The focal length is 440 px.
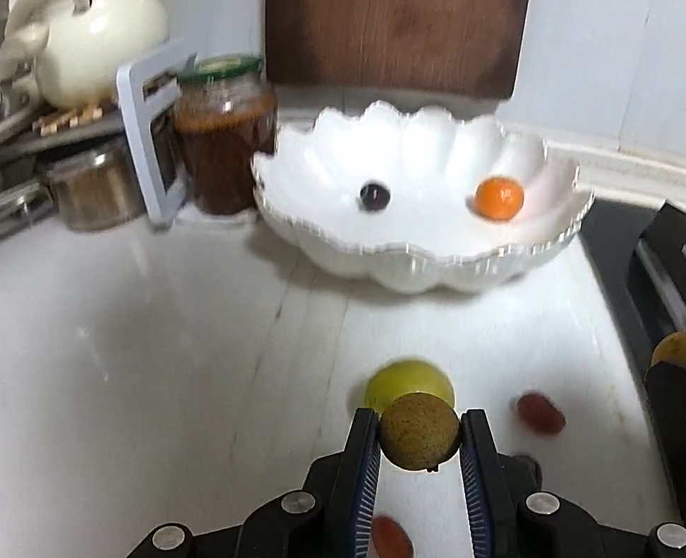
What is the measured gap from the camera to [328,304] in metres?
0.32

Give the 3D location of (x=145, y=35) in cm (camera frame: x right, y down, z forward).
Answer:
(-21.1, -24.5, 35.9)

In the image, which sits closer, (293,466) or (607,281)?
(293,466)

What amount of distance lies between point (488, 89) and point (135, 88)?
1.117ft

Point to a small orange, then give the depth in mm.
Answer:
(497, 198), 365 mm

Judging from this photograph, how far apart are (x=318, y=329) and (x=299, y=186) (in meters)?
0.16

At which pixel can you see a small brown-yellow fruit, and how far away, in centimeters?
[420, 430], 10.4 centimeters

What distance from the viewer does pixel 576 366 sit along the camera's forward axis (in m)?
0.26

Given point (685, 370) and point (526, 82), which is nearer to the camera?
point (685, 370)

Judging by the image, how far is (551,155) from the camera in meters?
0.38

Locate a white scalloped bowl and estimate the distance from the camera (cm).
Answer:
(425, 268), 25.9 cm

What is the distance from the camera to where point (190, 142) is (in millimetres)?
364

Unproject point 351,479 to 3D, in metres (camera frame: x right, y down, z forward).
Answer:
(0.001, 0.041, 0.082)

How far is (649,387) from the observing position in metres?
0.13

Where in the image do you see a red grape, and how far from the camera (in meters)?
(539,413), 0.221 meters

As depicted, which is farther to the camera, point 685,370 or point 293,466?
point 293,466

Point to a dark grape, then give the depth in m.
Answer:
(375, 196), 0.385 m

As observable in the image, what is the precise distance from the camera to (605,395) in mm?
238

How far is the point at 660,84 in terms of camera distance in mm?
373

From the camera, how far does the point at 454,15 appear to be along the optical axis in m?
0.37

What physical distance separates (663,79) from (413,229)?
36.2 centimetres

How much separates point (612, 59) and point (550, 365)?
1.205 ft
